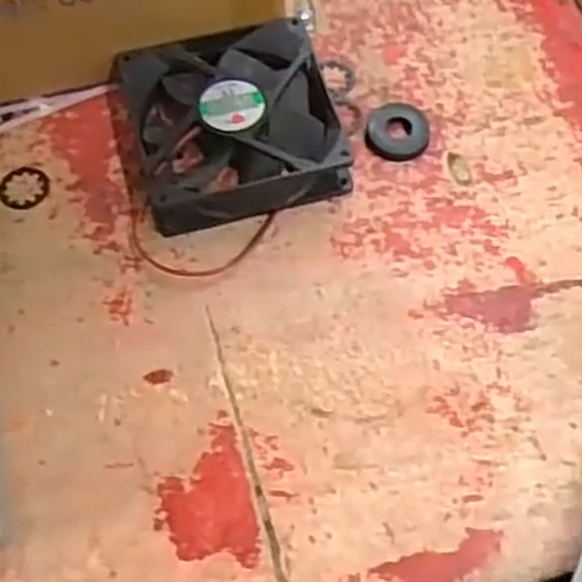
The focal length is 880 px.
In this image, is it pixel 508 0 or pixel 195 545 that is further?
pixel 508 0

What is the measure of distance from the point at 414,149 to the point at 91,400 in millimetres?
189

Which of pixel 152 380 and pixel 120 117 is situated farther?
pixel 120 117

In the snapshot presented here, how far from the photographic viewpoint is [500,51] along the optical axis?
451 millimetres

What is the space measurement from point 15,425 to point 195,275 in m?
0.097

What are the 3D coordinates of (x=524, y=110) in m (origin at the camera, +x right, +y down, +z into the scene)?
(0.116, -0.089, 0.432)

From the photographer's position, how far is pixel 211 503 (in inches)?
13.41

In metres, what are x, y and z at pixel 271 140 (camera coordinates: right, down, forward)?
(-0.009, -0.070, 0.409)

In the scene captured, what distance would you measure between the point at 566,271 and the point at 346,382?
113 millimetres

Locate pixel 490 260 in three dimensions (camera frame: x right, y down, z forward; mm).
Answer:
(90, -14, 391)

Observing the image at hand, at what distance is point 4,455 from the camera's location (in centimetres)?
34.7

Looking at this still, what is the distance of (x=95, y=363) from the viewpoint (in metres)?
0.369

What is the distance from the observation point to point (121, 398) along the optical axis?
0.362m

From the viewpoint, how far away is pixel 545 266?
0.389m

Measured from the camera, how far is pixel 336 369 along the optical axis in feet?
1.202

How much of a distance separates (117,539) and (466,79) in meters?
0.275

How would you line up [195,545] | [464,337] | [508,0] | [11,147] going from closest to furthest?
[195,545] → [464,337] → [11,147] → [508,0]

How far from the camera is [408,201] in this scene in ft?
1.335

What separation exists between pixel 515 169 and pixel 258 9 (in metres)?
0.143

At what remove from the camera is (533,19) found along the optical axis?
0.462 meters

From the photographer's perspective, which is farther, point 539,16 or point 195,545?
point 539,16

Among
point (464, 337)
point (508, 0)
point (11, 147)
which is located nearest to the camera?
point (464, 337)

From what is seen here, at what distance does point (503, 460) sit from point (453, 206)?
0.122 meters
